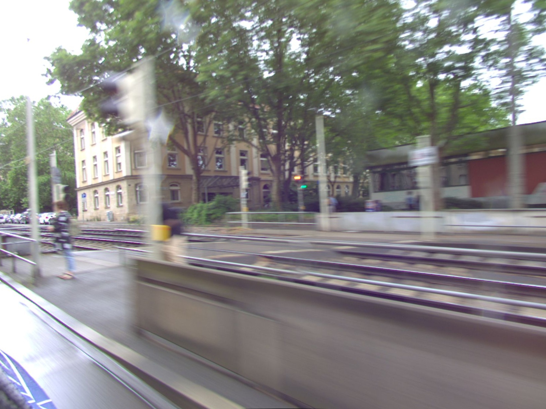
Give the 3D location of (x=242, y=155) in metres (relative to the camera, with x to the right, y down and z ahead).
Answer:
(-4.10, -6.41, 45.74)

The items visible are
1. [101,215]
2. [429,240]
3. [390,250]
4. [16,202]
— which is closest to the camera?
[390,250]

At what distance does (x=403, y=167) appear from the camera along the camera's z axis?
87.8 feet

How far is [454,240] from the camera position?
37.9 feet

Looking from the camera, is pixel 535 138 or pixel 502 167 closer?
pixel 535 138

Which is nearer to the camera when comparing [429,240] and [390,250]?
[390,250]

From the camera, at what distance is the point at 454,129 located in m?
17.3

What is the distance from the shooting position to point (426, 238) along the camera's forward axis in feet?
39.6

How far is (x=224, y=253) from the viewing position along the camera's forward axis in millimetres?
5791

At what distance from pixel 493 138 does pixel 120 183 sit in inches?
1404

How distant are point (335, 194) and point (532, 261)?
51957 millimetres

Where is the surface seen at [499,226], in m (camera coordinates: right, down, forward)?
(7.23, 0.69, 10.57)

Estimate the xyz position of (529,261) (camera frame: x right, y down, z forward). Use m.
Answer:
(5.96, 1.29, 7.70)

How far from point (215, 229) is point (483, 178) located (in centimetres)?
1916

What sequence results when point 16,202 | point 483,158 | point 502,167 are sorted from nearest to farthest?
point 502,167
point 483,158
point 16,202

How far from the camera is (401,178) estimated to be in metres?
32.7

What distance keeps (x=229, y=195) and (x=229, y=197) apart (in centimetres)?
27

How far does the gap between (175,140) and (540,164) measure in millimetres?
30486

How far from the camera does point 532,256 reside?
8.08 metres

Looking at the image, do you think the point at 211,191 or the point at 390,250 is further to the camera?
the point at 211,191

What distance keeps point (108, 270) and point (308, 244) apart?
6.83m

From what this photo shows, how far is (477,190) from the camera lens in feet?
74.7

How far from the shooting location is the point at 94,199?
1741 inches
